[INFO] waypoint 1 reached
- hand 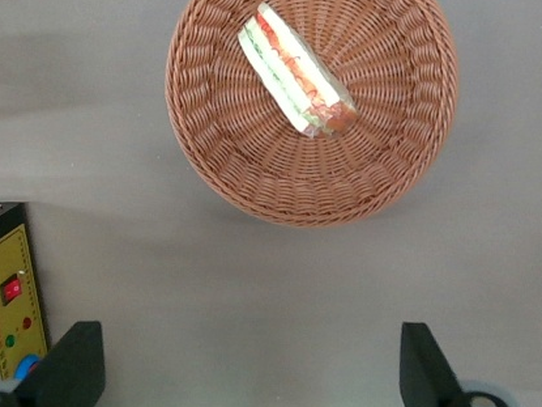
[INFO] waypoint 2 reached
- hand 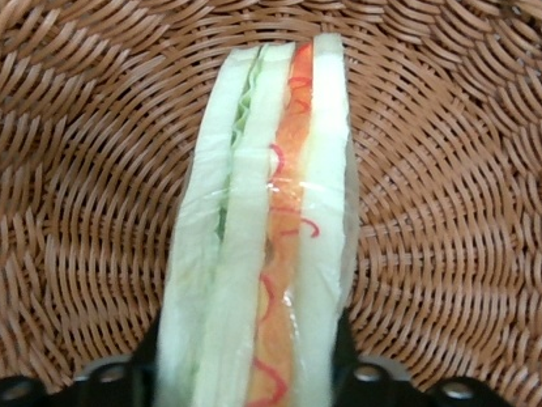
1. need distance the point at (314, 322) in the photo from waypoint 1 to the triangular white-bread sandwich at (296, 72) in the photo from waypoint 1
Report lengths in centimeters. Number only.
33.5
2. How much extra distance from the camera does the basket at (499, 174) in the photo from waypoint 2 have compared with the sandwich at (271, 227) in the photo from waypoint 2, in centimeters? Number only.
7.4
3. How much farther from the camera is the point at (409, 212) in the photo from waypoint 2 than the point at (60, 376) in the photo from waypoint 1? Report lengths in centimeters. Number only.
9.5
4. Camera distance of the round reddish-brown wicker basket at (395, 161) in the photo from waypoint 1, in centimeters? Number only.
54.1
